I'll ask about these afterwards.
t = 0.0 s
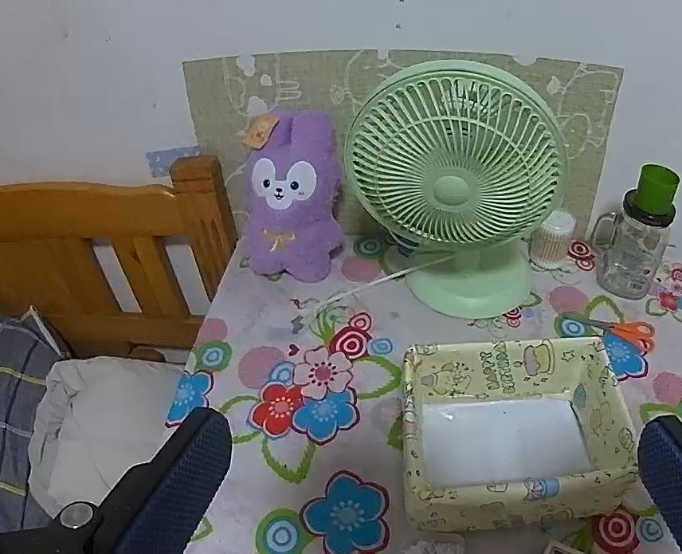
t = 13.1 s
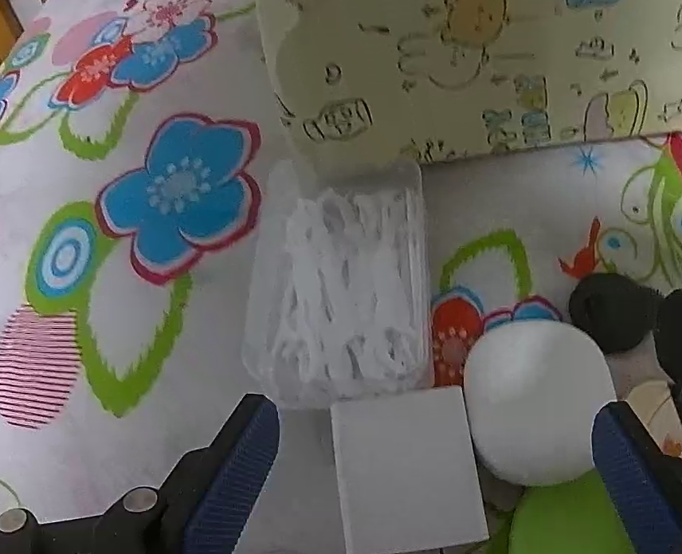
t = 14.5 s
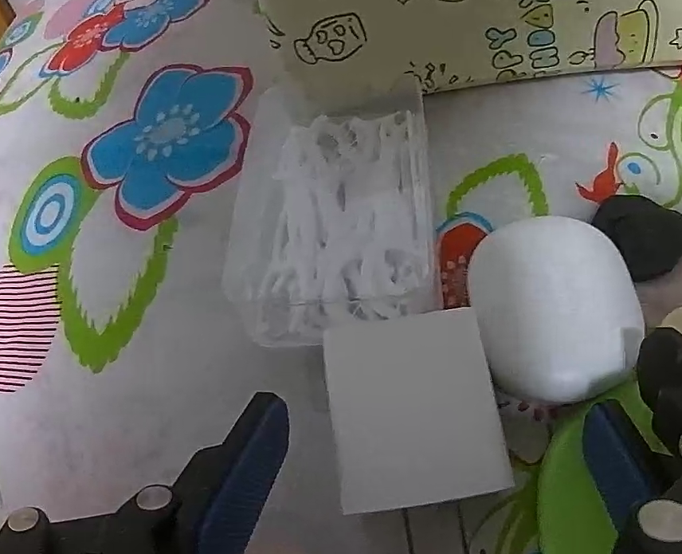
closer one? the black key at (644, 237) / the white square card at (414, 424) The white square card
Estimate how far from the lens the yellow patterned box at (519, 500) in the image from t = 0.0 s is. About 0.33 m
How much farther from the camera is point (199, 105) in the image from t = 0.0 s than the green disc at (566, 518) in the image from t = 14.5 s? 0.55 m
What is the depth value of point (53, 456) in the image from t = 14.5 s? About 0.14 m
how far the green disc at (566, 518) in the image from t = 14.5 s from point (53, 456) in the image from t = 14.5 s About 0.16 m
